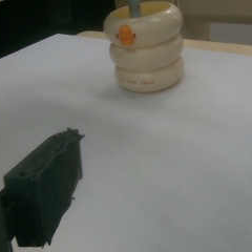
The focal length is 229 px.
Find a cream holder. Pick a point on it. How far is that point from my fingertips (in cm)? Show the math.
Where the fingertips would meet: pixel (165, 143), depth ≈ 11.2 cm
Cream holder: pixel (146, 47), depth ≈ 28.1 cm
Ahead = object depth - fingertip depth = 28.1 - 11.2 = 16.9 cm
Right of the fingertips ≈ -1.0 cm
Down from the fingertips ≈ -10.6 cm
Straight-line distance = √(ahead² + right² + down²) = √(16.9² + (-1.0)² + (-10.6)²) = 20.0 cm
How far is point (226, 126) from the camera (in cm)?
25.0
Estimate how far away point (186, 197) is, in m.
0.188
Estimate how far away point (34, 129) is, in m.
0.289
